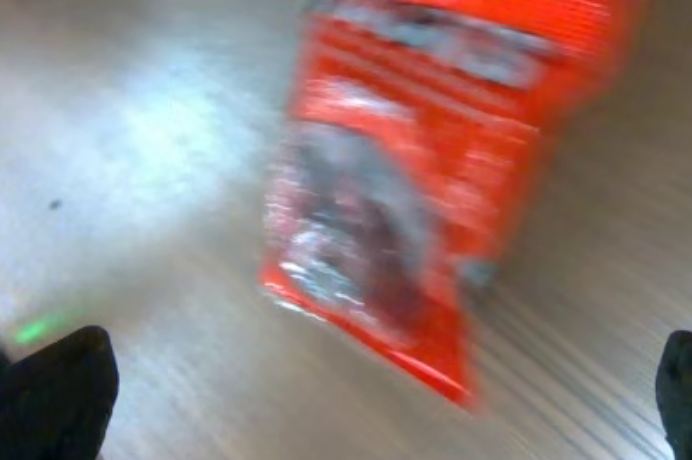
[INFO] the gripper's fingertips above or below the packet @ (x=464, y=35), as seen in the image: below
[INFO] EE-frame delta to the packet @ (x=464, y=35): 2.5 cm to the right; 3.1 cm up; 10.8 cm forward
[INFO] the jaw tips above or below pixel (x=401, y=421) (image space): above
